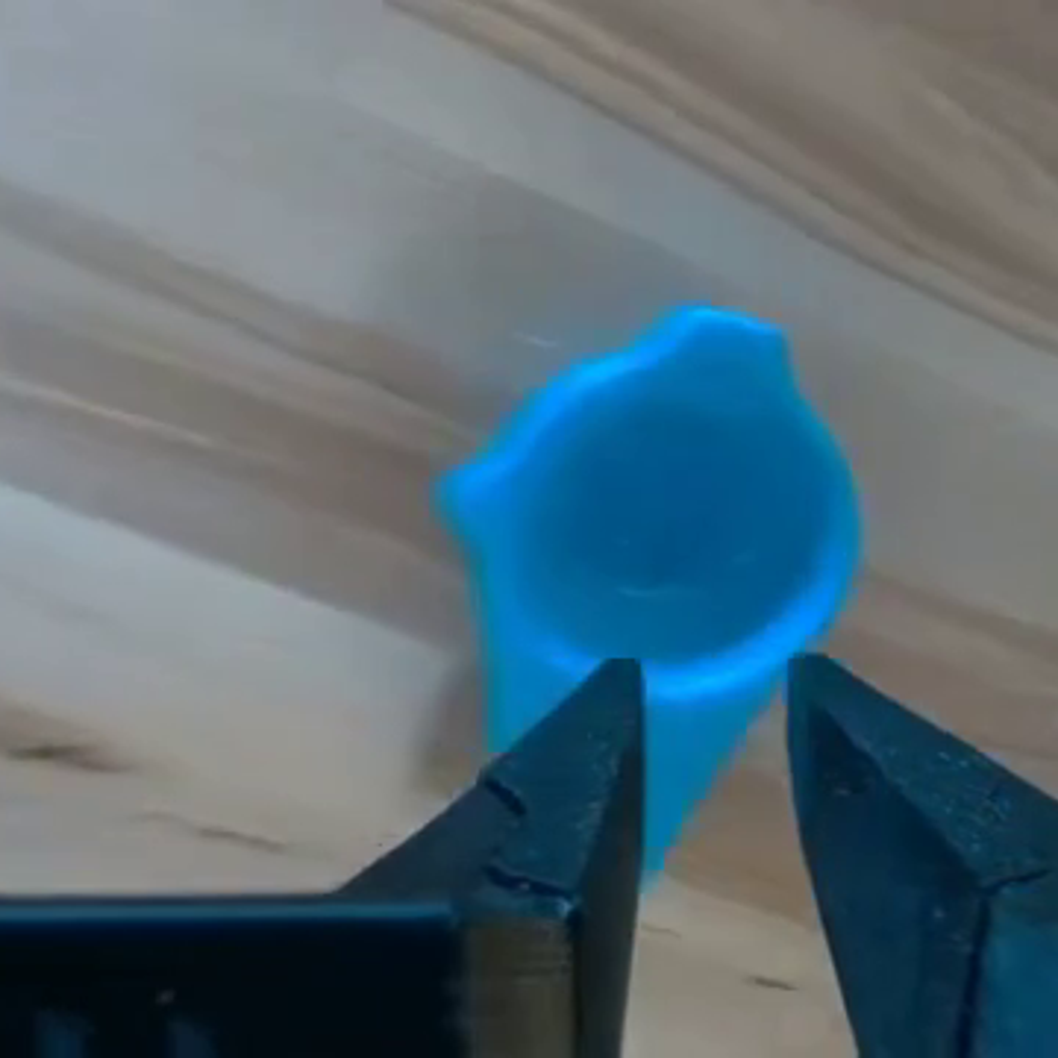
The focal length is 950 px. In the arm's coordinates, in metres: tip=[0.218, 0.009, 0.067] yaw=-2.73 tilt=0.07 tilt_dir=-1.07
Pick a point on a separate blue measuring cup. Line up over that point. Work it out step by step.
Separate blue measuring cup: pixel (653, 509)
Going straight down, the gripper lands at: (698, 540)
Offset right in the picture ≈ -0.007 m
Offset up in the picture ≈ 0.005 m
Picture right, in the arm's axes = (cos(yaw), sin(yaw)) = (cos(-2.73), sin(-2.73)) = (-0.916, -0.400)
Picture up, in the arm's axes = (-sin(yaw), cos(yaw)) = (0.400, -0.916)
Move = offset right × picture right + offset up × picture up = -0.007 × (-0.916, -0.400) + 0.005 × (0.400, -0.916) = (0.008, -0.002) m
Target = tip + move = (0.218, 0.009) + (0.008, -0.002) = (0.226, 0.007) m
Length of the move = √(0.008² + (-0.002)²) = 0.008 m
Lined up before moving (within 0.02 m)? 0.008 < 0.02, so yes
